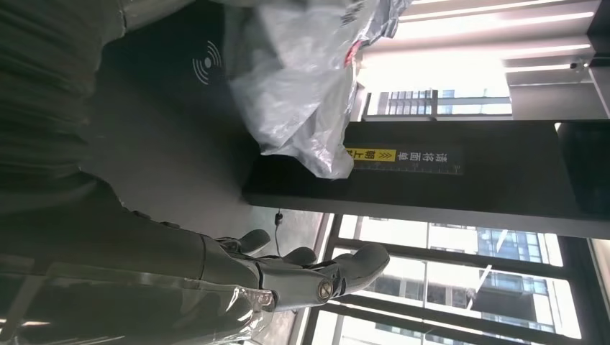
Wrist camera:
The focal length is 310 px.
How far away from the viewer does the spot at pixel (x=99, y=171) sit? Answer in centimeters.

24.8 cm

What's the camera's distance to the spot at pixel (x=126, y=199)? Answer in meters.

0.275 m

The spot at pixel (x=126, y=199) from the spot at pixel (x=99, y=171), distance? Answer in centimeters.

3.7 cm

